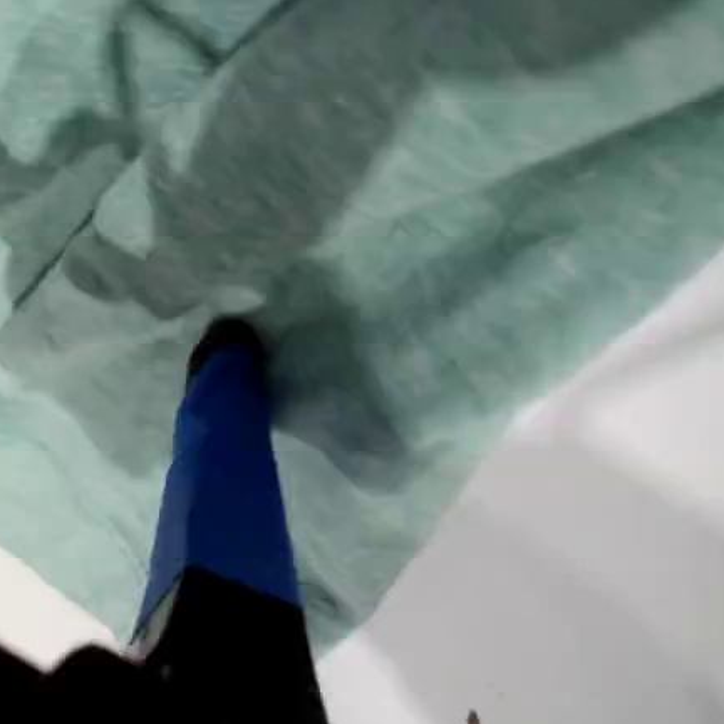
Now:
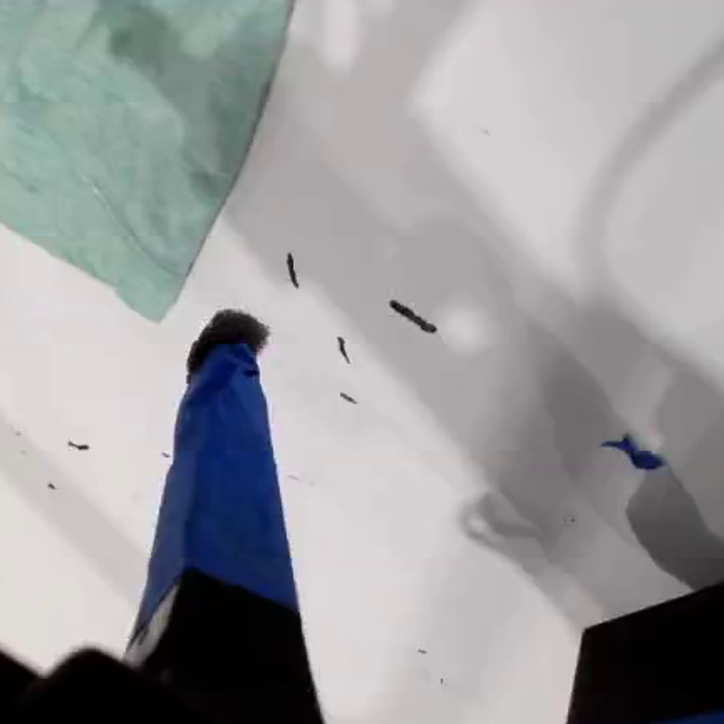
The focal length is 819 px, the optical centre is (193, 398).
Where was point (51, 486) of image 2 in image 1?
out of view
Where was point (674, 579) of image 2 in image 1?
out of view
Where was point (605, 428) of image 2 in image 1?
out of view
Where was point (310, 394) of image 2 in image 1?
out of view
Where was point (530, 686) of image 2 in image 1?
out of view
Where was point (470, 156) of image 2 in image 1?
out of view
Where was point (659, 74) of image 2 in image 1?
out of view
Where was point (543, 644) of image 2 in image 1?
out of view
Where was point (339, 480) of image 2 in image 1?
out of view
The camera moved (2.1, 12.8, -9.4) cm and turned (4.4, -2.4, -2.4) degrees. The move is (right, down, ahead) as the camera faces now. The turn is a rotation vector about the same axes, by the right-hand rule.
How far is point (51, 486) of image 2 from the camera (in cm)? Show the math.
Same point in image 1: out of view, so can't triangulate
Estimated depth ≈ 35.8 cm
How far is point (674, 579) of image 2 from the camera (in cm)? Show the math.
Same point in image 1: out of view, so can't triangulate
Estimated depth ≈ 23.1 cm
